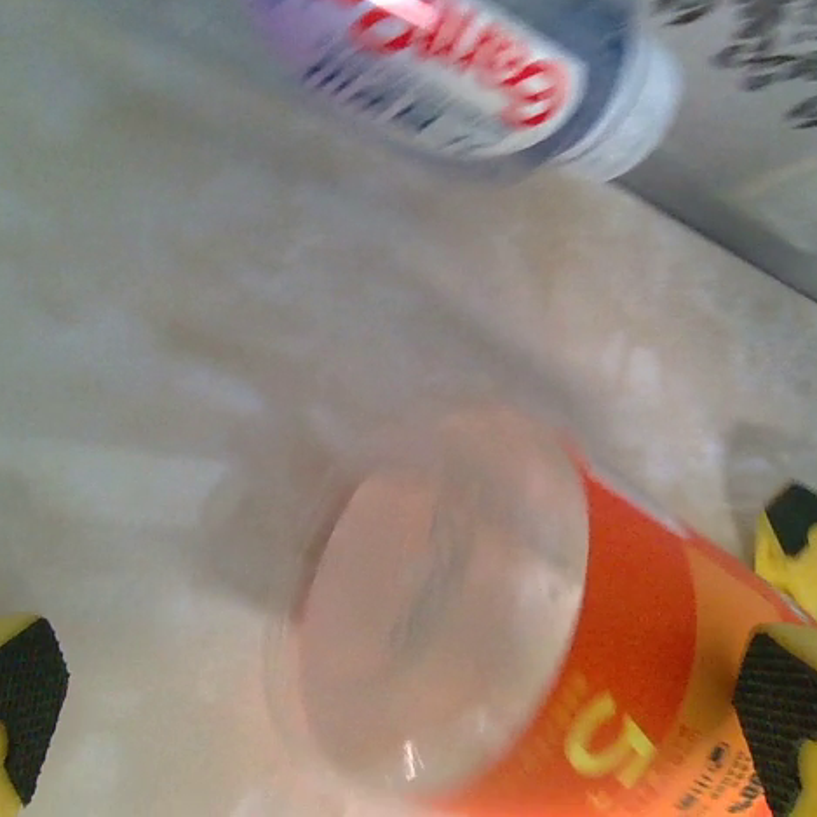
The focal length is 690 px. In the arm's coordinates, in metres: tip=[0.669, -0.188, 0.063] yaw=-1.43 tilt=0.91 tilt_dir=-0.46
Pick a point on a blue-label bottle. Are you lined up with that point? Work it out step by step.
Blue-label bottle: pixel (448, 51)
Spot straight below the gripper: (281, 637)
Offset right in the picture ~ 0.001 m
Offset up in the picture ~ 0.091 m
Picture right, in the arm's axes = (cos(yaw), sin(yaw)) = (cos(-1.43), sin(-1.43)) = (0.140, -0.990)
Picture up, in the arm's axes = (-sin(yaw), cos(yaw)) = (0.990, 0.140)
Move = offset right * picture right + offset up * picture up = 0.001 * (0.140, -0.990) + 0.091 * (0.990, 0.140) = (0.090, 0.012) m
Target = tip + move = (0.669, -0.188) + (0.090, 0.012) = (0.759, -0.176) m
Distance to move = sqrt(0.090**2 + 0.012**2) = 0.091 m
Lined up (within 0.02 m)? 0.091 >= 0.02, so no
